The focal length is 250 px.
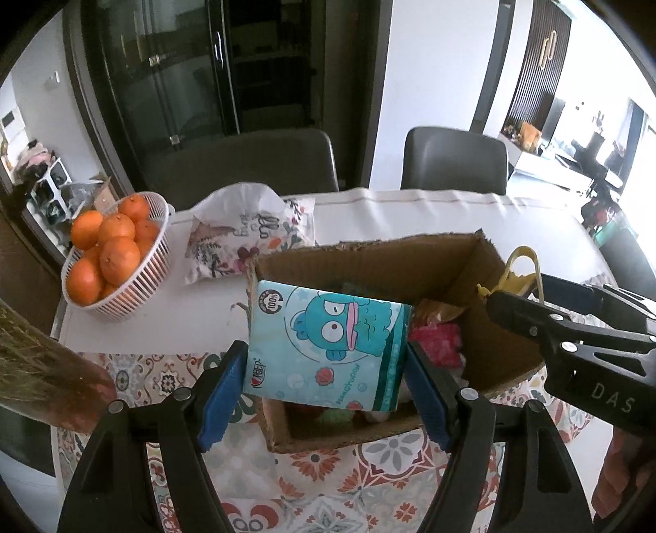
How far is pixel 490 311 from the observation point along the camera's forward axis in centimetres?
11.9

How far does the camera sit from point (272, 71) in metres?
1.00

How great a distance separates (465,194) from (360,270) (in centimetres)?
44.3

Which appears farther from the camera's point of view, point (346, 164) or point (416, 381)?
point (346, 164)

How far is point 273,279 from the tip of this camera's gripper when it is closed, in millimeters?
105

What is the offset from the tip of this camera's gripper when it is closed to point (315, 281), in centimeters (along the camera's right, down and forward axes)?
(-0.8, -3.3, 9.9)

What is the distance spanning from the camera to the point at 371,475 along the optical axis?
0.729 ft

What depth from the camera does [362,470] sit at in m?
0.23

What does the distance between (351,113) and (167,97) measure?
104.2 centimetres

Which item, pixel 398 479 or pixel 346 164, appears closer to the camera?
pixel 398 479

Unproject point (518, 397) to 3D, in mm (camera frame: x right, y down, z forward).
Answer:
(288, 175, 261)

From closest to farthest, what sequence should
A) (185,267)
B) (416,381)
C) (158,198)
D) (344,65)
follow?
(416,381)
(185,267)
(158,198)
(344,65)

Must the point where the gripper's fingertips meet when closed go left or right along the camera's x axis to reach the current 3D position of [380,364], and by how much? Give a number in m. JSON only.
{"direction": "right", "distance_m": 0.025}

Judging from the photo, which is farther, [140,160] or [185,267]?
[140,160]

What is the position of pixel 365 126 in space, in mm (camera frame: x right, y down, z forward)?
(215, -821, 1166)

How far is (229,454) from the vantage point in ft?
0.76

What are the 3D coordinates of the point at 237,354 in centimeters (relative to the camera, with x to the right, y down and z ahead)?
(-3.7, 3.2, 9.8)

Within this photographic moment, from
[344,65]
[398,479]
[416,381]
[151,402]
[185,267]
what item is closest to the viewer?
[416,381]

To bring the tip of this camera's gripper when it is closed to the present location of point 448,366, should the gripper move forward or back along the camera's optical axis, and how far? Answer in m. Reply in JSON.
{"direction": "forward", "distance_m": 0.080}

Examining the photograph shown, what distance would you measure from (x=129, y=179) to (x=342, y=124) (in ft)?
4.57

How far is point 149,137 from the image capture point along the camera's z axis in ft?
3.29

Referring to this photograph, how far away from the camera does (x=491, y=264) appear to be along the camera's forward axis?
8.55 inches

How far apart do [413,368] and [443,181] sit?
1.894 feet

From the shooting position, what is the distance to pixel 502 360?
0.21m

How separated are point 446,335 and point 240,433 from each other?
25.6 centimetres

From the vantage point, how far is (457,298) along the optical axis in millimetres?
283

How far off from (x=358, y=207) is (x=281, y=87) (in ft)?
3.86
